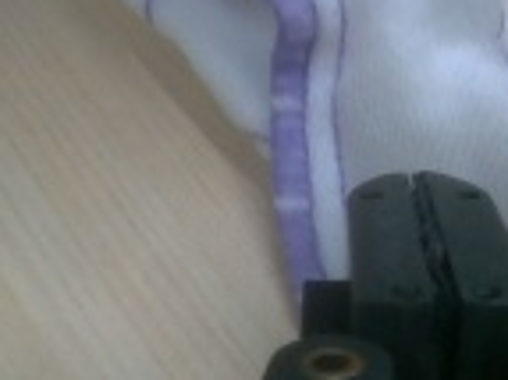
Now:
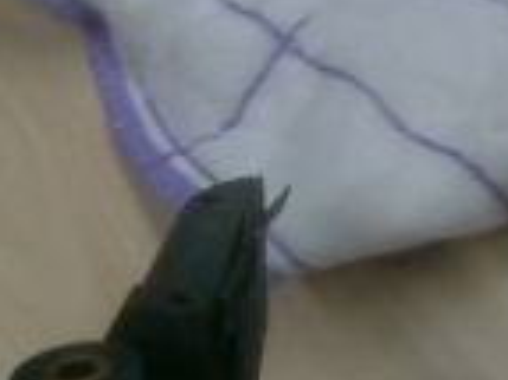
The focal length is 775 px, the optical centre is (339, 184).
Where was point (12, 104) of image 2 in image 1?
out of view
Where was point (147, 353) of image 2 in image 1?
on the gripper
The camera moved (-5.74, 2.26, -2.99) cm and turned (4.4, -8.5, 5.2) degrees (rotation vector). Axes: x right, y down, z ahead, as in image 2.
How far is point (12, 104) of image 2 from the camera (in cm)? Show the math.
Same point in image 1: out of view, so can't triangulate
Depth ≈ 18.7 cm
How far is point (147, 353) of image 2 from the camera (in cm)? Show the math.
Same point in image 1: it moves with the camera, so can't triangulate
Depth ≈ 7.0 cm
